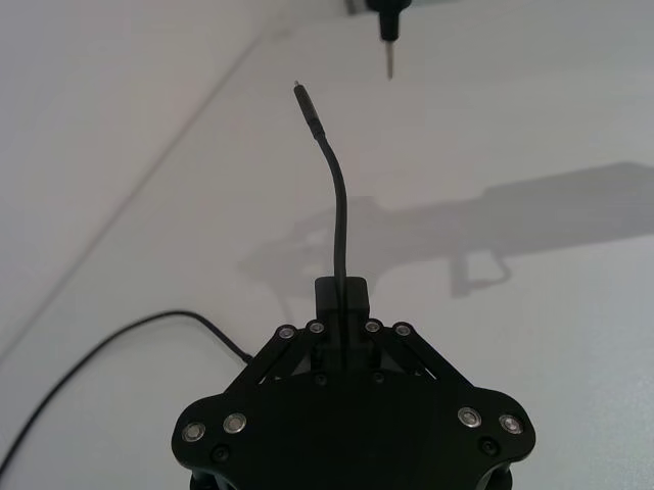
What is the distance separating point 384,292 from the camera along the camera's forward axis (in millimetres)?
298

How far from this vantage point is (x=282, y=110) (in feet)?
1.743

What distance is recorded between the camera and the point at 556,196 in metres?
0.321

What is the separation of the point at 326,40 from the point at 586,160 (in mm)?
463

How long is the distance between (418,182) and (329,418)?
0.295 metres

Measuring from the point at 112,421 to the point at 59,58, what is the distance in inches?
15.11

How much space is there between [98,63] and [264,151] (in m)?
0.223

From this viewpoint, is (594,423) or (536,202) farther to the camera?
(536,202)

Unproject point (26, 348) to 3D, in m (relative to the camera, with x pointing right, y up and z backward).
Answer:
(-0.283, -0.096, -0.375)

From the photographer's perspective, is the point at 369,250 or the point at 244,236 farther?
the point at 244,236

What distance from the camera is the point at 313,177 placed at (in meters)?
0.412

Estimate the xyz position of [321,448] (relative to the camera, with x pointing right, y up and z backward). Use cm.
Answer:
(-0.1, -4.9, -9.6)

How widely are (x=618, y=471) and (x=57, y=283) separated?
506mm

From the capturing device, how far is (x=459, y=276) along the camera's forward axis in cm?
29.5

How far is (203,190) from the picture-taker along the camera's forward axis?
17.91 inches

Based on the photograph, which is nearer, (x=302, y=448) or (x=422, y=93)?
(x=302, y=448)

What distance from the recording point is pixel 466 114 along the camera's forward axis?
41.8 centimetres

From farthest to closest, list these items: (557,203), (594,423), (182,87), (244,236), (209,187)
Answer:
(182,87) > (209,187) > (244,236) > (557,203) > (594,423)

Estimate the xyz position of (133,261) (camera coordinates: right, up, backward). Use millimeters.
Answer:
(-193, -15, -400)

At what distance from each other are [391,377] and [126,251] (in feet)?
1.229

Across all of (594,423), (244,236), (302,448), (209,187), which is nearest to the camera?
(302,448)

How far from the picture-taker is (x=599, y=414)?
22.2 cm

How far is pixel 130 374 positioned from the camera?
0.309 metres
